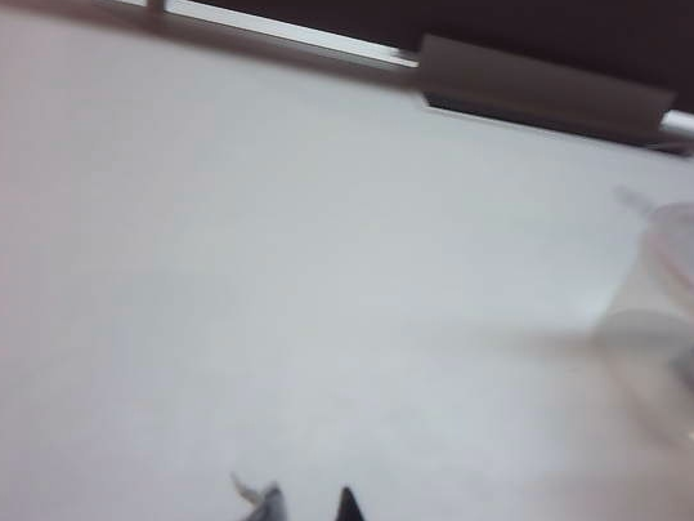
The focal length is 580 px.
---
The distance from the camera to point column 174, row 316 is 29 centimetres.
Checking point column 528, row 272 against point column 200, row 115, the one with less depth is point column 528, row 272.
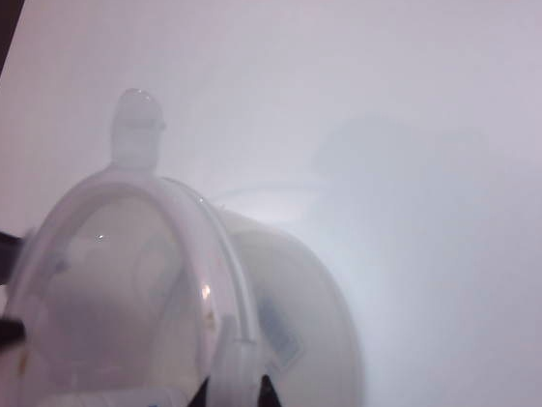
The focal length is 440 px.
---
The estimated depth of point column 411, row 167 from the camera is 17 centimetres.
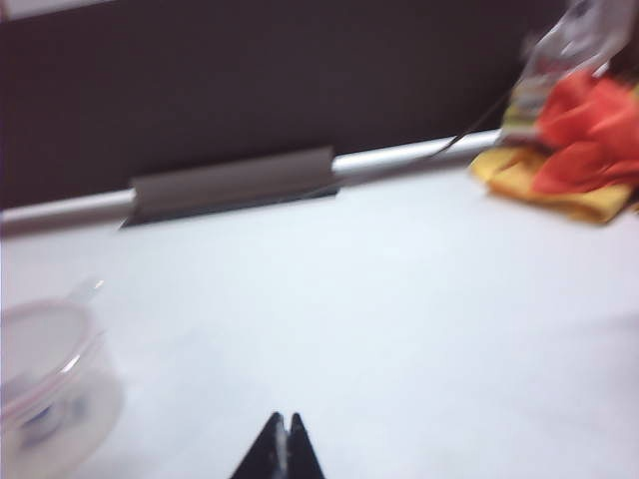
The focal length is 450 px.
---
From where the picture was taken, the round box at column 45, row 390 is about 32 centimetres away.
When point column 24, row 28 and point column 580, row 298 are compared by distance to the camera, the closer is point column 580, row 298.
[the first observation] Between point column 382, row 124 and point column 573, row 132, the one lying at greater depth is point column 573, row 132.
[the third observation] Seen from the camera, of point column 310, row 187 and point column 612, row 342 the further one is point column 310, row 187.
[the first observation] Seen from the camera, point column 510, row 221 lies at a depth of 48 centimetres.
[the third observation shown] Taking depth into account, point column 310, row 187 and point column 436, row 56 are 28 centimetres apart.
